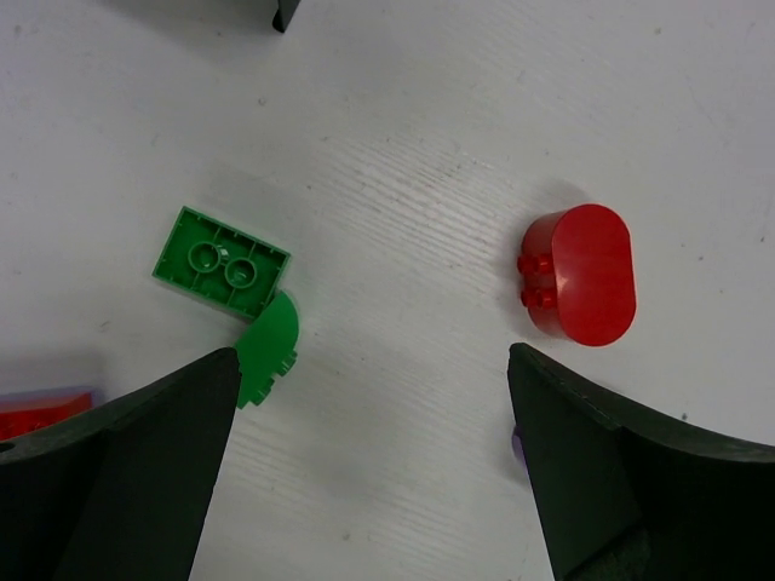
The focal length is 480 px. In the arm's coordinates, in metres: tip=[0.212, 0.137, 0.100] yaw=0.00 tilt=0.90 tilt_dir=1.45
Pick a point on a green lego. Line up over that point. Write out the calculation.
Green lego: pixel (208, 259)
Going straight down, the gripper lands at: (355, 337)
Offset right in the picture ≈ -0.063 m
Offset up in the picture ≈ 0.035 m
Picture right, in the arm's axes = (cos(yaw), sin(yaw)) = (cos(0.00), sin(0.00)) = (1.000, 0.000)
Picture up, in the arm's axes = (-sin(yaw), cos(yaw)) = (0.000, 1.000)
Move = offset right × picture right + offset up × picture up = -0.063 × (1.000, 0.000) + 0.035 × (0.000, 1.000) = (-0.063, 0.035) m
Goal = tip + move = (0.212, 0.137) + (-0.063, 0.035) = (0.149, 0.172) m
Length of the move = √((-0.063)² + 0.035²) = 0.072 m
Lined up before the move (within 0.02 m)? 0.072 ≥ 0.02, so no
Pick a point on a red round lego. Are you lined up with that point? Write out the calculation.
Red round lego: pixel (574, 263)
Going straight down, the gripper lands at: (355, 337)
Offset right in the picture ≈ 0.093 m
Offset up in the picture ≈ 0.032 m
Picture right, in the arm's axes = (cos(yaw), sin(yaw)) = (cos(0.00), sin(0.00)) = (1.000, 0.000)
Picture up, in the arm's axes = (-sin(yaw), cos(yaw)) = (0.000, 1.000)
Move = offset right × picture right + offset up × picture up = 0.093 × (1.000, 0.000) + 0.032 × (0.000, 1.000) = (0.093, 0.032) m
Goal = tip + move = (0.212, 0.137) + (0.093, 0.032) = (0.305, 0.169) m
Length of the move = √(0.093² + 0.032²) = 0.098 m
Lined up (within 0.02 m)? 0.098 ≥ 0.02, so no
